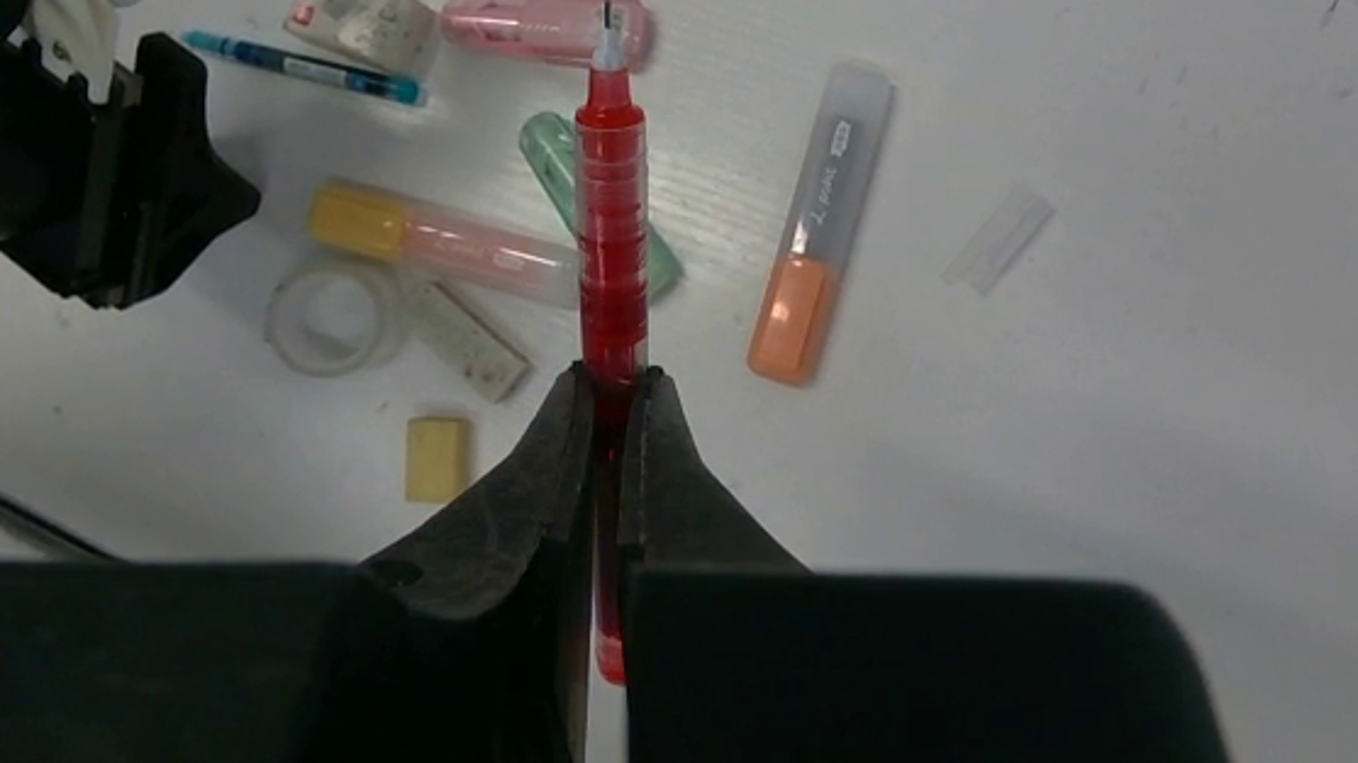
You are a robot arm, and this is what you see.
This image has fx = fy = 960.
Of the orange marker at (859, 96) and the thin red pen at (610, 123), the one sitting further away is the orange marker.
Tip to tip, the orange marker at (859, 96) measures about 11.8 cm.
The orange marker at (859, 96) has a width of 2.5 cm.
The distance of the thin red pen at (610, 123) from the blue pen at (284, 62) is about 32.4 cm.
